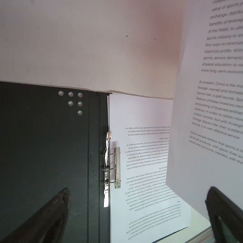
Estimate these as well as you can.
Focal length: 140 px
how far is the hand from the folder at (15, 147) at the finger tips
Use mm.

208 millimetres.

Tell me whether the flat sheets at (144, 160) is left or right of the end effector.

Right.

